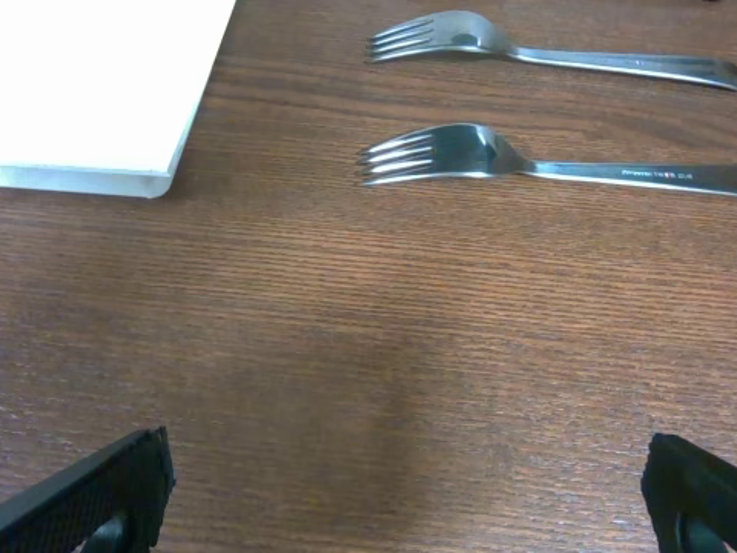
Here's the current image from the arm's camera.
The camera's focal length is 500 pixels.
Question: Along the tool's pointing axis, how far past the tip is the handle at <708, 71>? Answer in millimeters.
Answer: 202

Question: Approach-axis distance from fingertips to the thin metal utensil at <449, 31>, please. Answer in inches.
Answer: 8

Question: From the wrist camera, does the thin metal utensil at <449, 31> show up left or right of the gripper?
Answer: right

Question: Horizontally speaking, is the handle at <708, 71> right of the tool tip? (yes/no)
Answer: yes

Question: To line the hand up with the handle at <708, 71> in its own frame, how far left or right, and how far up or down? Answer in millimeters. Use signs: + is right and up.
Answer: [155, 61]

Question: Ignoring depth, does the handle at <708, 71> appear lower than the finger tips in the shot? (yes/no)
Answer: no

